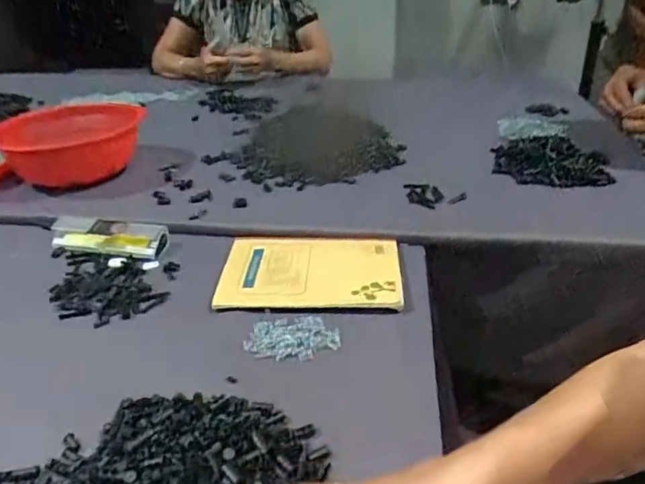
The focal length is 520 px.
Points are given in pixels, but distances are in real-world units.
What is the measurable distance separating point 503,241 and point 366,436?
0.953ft

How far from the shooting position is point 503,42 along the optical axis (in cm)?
253.6

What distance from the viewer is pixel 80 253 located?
2.310ft

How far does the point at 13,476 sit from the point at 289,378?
252 mm

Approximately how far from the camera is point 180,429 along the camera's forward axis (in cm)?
41.0

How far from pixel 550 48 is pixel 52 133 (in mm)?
2384

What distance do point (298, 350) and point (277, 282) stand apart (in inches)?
4.27

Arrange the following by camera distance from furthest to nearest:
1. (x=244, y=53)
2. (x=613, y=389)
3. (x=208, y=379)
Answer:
(x=244, y=53)
(x=208, y=379)
(x=613, y=389)

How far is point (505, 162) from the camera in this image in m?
0.883

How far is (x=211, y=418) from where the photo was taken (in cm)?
42.9

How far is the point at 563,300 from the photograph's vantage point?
0.666 meters

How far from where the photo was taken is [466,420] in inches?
25.95

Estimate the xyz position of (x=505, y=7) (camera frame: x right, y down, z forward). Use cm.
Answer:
(90.8, -116.0, 259.3)

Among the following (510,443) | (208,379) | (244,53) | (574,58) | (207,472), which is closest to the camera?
(510,443)

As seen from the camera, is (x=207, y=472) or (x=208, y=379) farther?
(x=208, y=379)

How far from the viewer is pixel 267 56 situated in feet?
4.920

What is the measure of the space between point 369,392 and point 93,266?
1.261ft

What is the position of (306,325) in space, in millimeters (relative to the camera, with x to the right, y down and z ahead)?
(-16, 88, 548)

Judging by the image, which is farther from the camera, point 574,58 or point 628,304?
point 574,58

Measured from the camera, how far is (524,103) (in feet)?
8.429

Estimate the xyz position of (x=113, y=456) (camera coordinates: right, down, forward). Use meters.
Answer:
(-0.158, 0.162, 0.396)

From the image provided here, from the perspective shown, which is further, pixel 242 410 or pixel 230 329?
pixel 230 329

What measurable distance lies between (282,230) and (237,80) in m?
0.756
